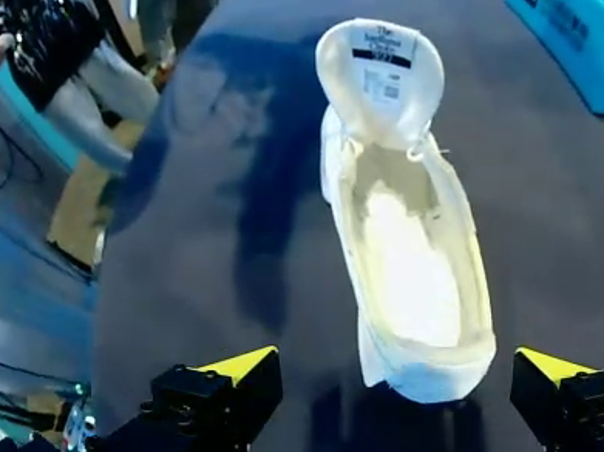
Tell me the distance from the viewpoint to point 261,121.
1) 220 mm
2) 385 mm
2
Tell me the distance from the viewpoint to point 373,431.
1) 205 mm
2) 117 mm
1
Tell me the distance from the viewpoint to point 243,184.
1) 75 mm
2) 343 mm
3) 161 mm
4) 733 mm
2
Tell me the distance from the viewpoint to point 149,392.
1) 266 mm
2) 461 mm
1
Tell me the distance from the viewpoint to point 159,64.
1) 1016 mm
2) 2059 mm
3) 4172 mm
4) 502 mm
2
